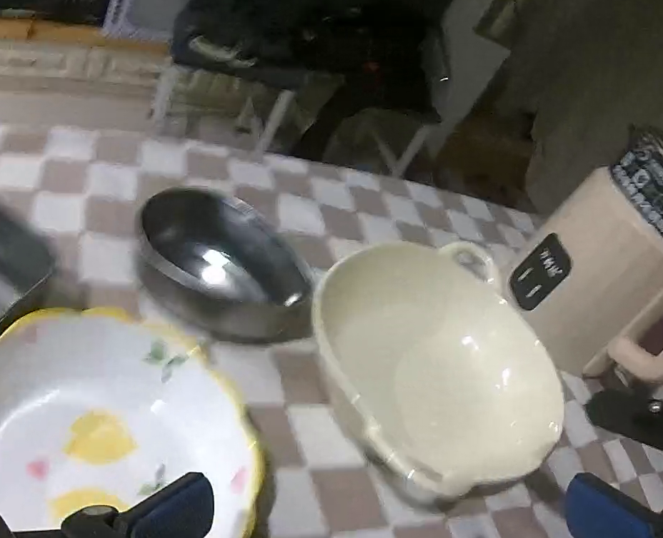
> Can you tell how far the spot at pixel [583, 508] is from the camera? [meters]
approximately 0.113 meters
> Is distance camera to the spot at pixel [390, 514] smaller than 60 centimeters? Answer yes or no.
yes
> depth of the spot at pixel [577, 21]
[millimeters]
approximately 2319 millimeters
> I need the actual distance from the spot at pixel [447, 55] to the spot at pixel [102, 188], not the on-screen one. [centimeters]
approximately 200.6 centimeters
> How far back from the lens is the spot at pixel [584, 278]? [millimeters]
approximately 412 millimeters
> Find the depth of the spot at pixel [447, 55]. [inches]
approximately 81.7 inches
